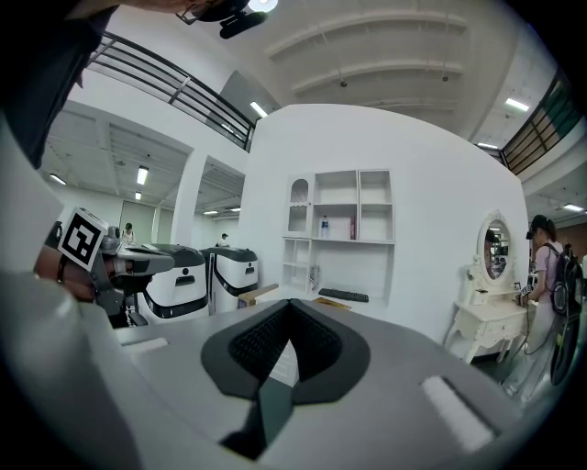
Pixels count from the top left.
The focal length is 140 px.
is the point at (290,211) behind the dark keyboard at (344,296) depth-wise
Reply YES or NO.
YES.
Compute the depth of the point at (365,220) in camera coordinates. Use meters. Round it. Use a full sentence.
Looking through the camera, the point at (365,220) is about 1.27 m away.
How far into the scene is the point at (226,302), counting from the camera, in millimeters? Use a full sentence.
The distance between the lens and the point at (226,302) is 1298 mm.
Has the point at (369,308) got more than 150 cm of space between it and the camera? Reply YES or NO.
NO.
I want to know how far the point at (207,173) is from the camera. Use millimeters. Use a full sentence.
The z-distance from the camera to the point at (207,173) is 2393 mm.
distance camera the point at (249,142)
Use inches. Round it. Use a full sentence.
The distance between the lens and the point at (249,142) is 95 in.
